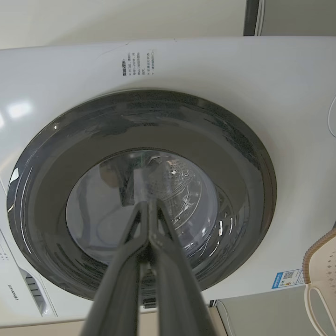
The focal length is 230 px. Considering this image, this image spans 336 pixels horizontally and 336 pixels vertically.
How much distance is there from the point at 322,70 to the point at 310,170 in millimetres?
147

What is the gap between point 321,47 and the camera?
0.283 meters

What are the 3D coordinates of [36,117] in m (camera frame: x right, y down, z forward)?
(-0.170, -0.066, 0.279)

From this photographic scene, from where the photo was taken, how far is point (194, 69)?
28.0 cm

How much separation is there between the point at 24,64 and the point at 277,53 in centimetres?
30.3

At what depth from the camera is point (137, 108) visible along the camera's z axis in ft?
0.863

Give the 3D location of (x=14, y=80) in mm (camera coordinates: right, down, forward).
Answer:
(-186, -106, 259)

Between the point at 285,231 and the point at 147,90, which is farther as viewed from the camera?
the point at 285,231

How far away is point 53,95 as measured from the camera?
27.2cm

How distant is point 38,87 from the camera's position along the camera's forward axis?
0.266 meters

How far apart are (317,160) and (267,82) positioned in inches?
6.06

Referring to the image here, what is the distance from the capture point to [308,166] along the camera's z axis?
363 mm

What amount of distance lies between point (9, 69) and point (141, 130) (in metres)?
0.174

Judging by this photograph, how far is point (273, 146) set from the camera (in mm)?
337

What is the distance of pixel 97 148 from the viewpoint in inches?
11.08

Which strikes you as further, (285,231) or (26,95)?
(285,231)

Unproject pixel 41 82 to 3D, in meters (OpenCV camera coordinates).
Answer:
(-0.155, -0.105, 0.264)

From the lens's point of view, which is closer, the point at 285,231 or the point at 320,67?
the point at 320,67

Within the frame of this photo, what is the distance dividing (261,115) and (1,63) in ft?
1.086

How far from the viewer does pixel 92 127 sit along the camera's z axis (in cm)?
26.4

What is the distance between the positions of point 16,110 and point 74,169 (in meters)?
0.104
